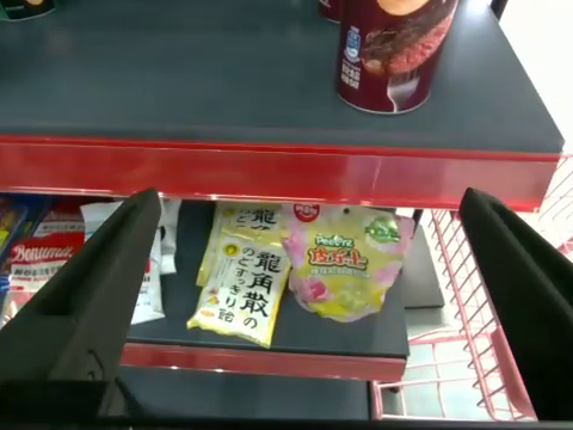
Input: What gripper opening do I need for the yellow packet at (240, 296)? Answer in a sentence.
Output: It measures about 11.9 cm.
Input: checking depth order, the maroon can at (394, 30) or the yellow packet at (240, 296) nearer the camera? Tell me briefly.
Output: The maroon can, I think.
